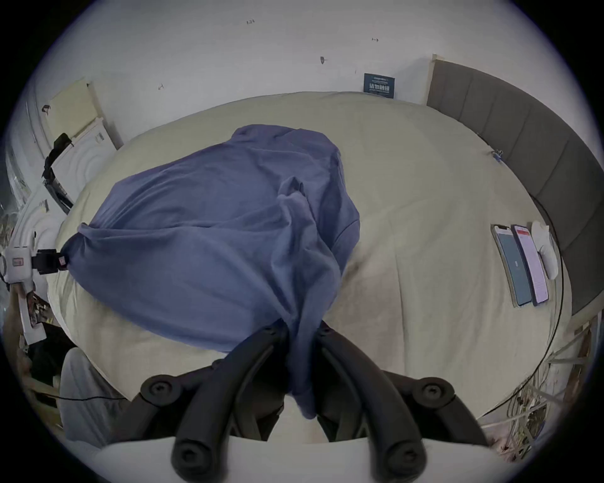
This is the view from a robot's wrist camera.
Is point (211, 385) set back farther from the camera than point (389, 308)? No
How much deeper does point (436, 147) sit in the image than point (350, 326)? Roughly is fine. Approximately 16 centimeters
What's the distance to point (378, 286) from the camera position? Roughly is fine. Approximately 16 centimeters
how far away is point (327, 175) from the camera in this shot
Roughly is fine. Approximately 23 centimeters
In this picture, how far from the camera is point (275, 121)? Roughly is fine. Approximately 39 centimeters
Next, the distance between point (389, 308) and point (436, 147). Roughly is fine. Approximately 39 centimeters
